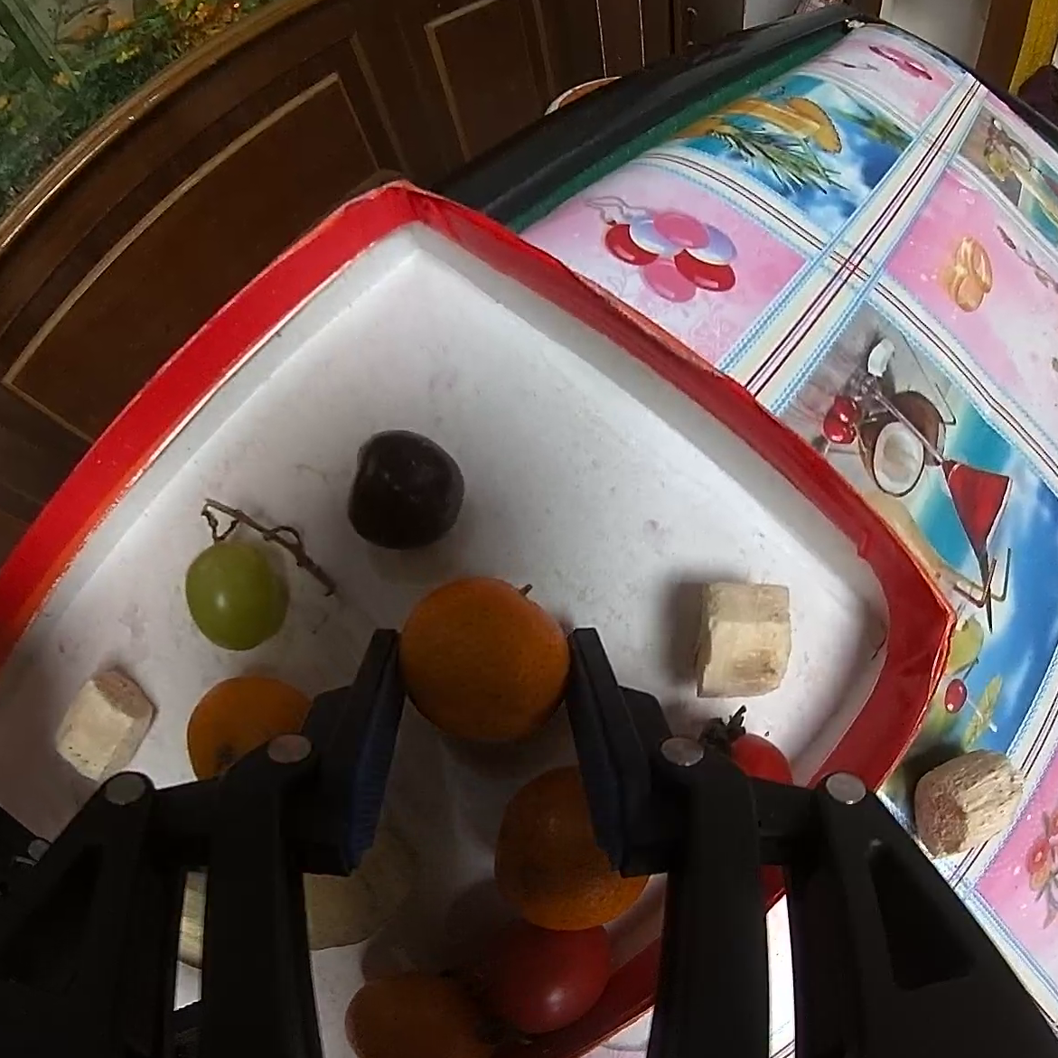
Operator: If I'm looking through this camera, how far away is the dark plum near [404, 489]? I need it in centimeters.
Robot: 12.1
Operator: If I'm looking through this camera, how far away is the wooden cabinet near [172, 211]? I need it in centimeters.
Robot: 60.1
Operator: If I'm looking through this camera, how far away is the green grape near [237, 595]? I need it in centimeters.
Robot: 12.3
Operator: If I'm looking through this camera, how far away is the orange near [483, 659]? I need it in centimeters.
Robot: 9.9
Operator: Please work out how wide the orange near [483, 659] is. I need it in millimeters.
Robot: 34
